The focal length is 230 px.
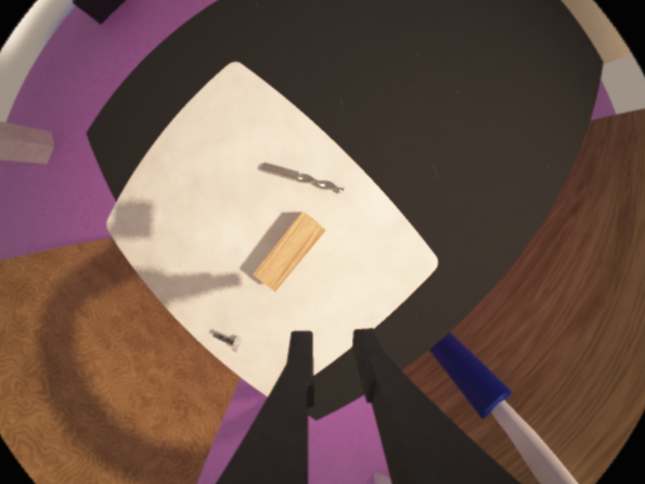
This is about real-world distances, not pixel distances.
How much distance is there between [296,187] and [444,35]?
0.342 metres

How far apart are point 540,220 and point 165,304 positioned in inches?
23.19

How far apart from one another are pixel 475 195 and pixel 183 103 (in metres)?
0.397

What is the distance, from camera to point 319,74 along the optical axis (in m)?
0.224

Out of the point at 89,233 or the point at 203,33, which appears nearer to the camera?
the point at 203,33

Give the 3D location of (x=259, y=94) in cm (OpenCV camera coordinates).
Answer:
(-7.3, -17.3, 22.4)

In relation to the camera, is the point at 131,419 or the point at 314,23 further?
the point at 131,419

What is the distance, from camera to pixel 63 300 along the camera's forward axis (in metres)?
0.266

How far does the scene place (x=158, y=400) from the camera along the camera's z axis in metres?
0.350

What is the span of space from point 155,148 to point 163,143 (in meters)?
0.014

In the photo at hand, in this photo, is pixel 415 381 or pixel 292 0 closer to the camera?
pixel 292 0

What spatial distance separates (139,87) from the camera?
0.210 m

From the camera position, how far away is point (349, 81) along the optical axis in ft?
0.744

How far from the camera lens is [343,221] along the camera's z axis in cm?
24.8

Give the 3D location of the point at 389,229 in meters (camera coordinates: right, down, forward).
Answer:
(0.076, -0.014, 0.251)

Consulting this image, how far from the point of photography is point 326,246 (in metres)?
0.251

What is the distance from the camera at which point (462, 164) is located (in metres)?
0.244

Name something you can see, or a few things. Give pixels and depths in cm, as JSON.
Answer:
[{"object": "bolt", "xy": [229, 341], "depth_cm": 25.0}, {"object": "block", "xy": [289, 251], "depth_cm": 21.7}]
